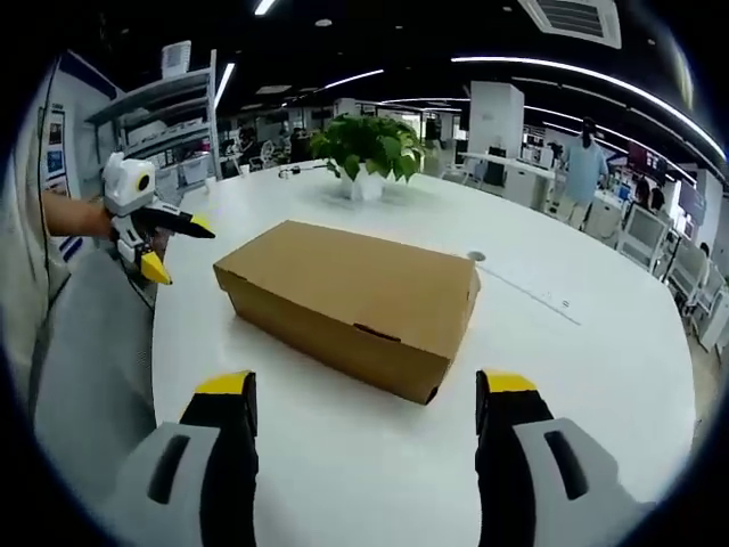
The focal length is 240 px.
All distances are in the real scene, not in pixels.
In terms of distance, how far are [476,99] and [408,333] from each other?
6.027 m

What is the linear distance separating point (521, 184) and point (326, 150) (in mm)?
2780

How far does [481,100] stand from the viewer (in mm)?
3971

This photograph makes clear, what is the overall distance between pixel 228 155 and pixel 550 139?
26.393 ft

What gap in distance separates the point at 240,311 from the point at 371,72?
612.6cm

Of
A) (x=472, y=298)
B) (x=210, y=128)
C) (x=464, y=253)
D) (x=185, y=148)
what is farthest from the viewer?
(x=185, y=148)

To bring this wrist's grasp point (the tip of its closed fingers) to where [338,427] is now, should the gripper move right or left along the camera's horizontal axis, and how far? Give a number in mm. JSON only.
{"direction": "left", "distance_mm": 37}

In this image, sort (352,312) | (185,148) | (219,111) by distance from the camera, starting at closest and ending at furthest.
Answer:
1. (352,312)
2. (185,148)
3. (219,111)

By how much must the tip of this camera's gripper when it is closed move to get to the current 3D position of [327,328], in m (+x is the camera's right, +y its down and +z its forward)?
(-0.045, -0.003, 0.080)

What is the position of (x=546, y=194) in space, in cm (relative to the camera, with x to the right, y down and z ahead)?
(244.6, -102.1, 246.9)

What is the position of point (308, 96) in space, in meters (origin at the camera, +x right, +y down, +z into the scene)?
(-1.608, -4.832, 5.296)

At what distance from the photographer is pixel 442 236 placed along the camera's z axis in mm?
537

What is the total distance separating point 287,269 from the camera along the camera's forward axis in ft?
0.849

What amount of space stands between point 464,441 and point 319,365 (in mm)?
178

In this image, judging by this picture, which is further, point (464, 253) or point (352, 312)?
point (464, 253)

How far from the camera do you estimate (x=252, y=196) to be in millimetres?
913

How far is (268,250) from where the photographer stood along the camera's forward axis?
11.74 inches

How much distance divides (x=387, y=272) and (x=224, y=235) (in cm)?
53.4

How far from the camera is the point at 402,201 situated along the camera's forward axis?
0.767 metres

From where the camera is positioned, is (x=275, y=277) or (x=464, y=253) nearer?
(x=275, y=277)

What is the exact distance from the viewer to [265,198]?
85.1 cm

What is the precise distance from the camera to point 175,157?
3392 millimetres

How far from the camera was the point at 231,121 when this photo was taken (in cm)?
477.5

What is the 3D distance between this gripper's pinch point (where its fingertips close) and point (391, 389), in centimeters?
11.4

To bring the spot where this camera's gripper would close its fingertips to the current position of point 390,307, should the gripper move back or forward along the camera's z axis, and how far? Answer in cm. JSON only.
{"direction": "forward", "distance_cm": 7.7}

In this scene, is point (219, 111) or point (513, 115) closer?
point (513, 115)

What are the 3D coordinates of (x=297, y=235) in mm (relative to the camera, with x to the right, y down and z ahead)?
(-97, -49, 331)
